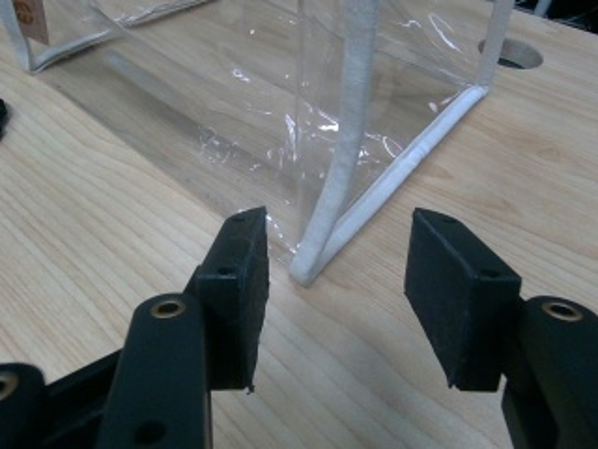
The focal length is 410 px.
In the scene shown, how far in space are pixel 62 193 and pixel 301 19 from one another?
0.760ft

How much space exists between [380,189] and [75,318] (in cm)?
14.9

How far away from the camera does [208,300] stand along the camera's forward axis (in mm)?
74

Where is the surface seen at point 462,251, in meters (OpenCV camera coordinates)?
(0.033, 0.005, 0.081)

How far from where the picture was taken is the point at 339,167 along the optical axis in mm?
146

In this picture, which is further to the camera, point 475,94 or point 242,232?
point 475,94

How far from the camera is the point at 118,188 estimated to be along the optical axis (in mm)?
207

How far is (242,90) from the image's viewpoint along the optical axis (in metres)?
0.266

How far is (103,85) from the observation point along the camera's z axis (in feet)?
0.868

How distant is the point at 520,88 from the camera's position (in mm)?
286

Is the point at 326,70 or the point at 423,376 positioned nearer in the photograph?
the point at 423,376

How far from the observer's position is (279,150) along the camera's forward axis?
9.06 inches

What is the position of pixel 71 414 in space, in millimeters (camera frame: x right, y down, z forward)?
(-35, 29, 62)

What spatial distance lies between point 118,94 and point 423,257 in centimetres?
23.6

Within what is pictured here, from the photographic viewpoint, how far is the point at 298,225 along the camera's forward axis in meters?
0.196

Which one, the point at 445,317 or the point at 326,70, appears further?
the point at 326,70

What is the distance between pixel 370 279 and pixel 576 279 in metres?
0.095

